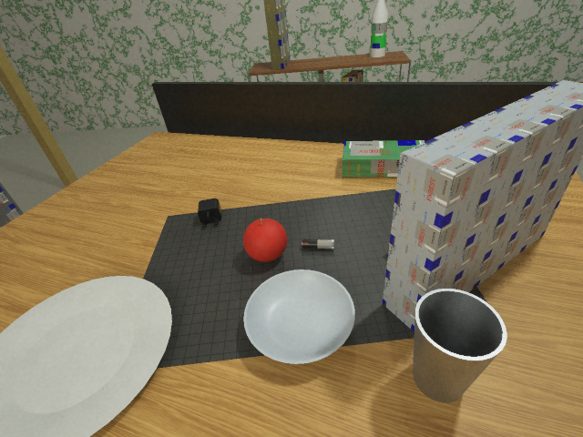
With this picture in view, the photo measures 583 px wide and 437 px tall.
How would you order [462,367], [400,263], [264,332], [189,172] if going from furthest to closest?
[189,172] → [264,332] → [400,263] → [462,367]

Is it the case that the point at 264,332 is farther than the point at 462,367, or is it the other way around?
the point at 264,332

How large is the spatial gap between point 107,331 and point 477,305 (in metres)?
0.438

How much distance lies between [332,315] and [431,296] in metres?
0.138

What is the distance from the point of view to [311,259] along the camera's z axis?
19.60 inches

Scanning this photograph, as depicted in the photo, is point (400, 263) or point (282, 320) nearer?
point (400, 263)

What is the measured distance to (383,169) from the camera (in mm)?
658

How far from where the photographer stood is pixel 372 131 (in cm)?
83.3

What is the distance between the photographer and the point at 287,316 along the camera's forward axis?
0.416m

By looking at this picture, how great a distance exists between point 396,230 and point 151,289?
1.138ft

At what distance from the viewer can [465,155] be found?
0.274 metres

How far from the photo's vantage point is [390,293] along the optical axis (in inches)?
15.56

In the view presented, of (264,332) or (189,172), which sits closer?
(264,332)

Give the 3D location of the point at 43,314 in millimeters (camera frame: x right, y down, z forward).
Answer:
(-345, 134, 448)

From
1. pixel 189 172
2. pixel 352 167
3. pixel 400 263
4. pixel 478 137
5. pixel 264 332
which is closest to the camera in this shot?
pixel 478 137

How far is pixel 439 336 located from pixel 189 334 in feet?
0.978

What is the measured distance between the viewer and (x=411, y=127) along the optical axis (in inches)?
31.20

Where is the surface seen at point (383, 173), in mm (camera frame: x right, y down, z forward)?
(190, -93, 663)

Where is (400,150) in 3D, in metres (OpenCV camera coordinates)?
(0.226, -0.141, 0.667)

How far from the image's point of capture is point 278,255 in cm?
48.2

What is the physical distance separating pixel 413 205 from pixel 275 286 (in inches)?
8.68

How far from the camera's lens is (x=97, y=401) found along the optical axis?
1.134 feet

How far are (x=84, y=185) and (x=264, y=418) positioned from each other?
702 mm
